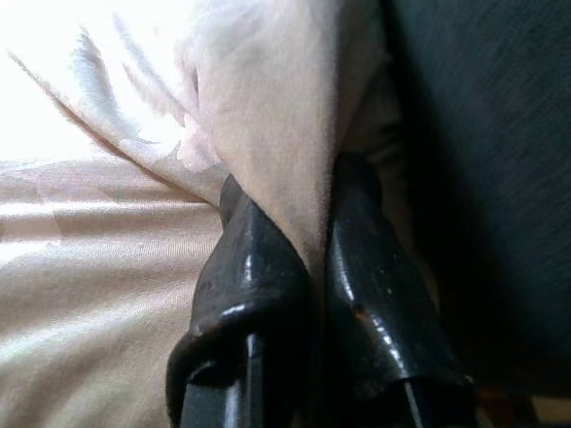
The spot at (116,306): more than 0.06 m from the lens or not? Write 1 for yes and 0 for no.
1
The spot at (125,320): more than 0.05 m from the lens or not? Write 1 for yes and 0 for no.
1
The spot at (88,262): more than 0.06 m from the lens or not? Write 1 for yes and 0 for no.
1
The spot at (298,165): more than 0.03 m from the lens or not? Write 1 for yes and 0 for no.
1
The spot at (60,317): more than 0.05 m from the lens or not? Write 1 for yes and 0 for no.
1
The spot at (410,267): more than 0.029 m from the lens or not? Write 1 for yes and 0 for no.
1
